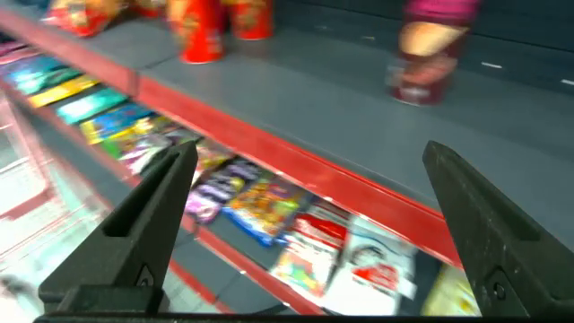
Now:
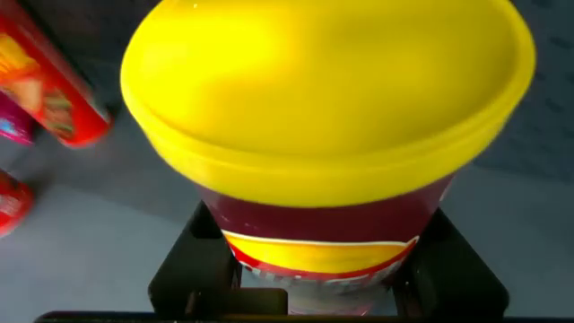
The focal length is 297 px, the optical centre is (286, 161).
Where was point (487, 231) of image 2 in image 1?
[529, 109]
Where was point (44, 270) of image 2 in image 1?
[230, 79]
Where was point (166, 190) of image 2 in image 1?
[303, 63]
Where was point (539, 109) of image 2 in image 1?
out of view
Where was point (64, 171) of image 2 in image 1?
[238, 48]
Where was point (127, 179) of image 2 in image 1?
[278, 56]
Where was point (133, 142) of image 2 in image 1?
[281, 44]
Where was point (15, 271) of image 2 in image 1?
[214, 76]
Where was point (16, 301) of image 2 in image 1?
[216, 85]
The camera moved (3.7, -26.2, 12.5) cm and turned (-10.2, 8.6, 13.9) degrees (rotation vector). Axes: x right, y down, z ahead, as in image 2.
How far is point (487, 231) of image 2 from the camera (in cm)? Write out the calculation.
Same point in image 1: (529, 109)
Lens distortion: small
Without the rotation = (529, 109) rotated by (10.2, -8.6, -13.9) degrees = (450, 10)
Parallax in y = 10 - 231 = -221 px
Pixels from centre = 10 - 161 = -151 px
Depth = (focal length * move down - pixels from centre * move ahead) / parallax = (297 * (-26.2) - (-151) * 12.5) / (-221) = (-7781.4 - (-1887.5)) / (-221) = -5893.9 / (-221) = 26.7 cm
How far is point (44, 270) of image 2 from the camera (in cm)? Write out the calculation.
Same point in image 1: (230, 79)
Lens distortion: small
Without the rotation = (230, 79) rotated by (10.2, -8.6, -13.9) degrees = (150, 37)
Parallax in y = 37 - 270 = -233 px
Pixels from centre = 37 - 161 = -124 px
Depth = (focal length * move down - pixels from centre * move ahead) / parallax = (297 * (-26.2) - (-124) * 12.5) / (-233) = (-7781.4 - (-1550)) / (-233) = -6231.4 / (-233) = 26.7 cm
